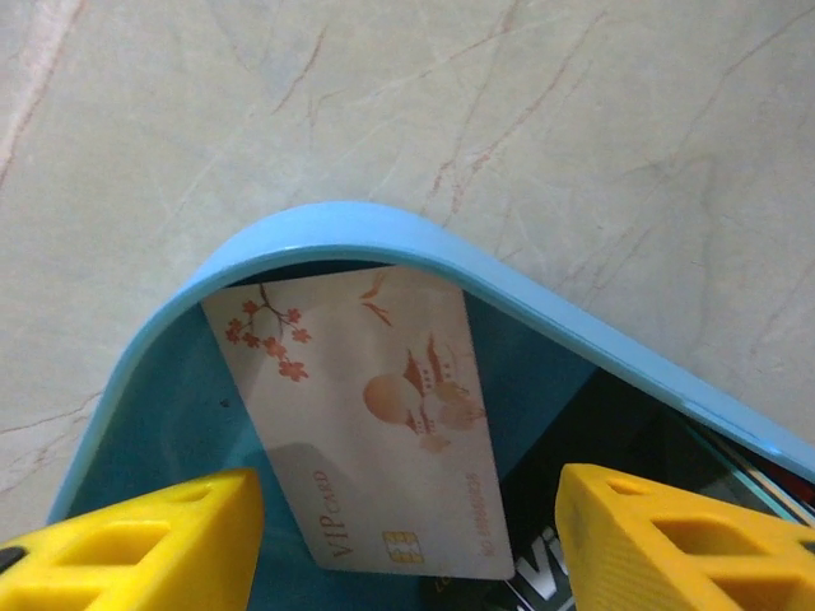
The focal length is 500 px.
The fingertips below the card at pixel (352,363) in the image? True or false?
True.
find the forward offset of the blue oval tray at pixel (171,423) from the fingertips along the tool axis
About 2.0 cm.
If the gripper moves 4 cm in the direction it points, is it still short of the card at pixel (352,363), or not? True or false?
false
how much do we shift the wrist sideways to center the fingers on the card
Just about 1.2 cm to the left.
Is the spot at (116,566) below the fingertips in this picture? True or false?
True.
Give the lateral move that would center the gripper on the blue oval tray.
Best guess: 5.3 cm to the left.
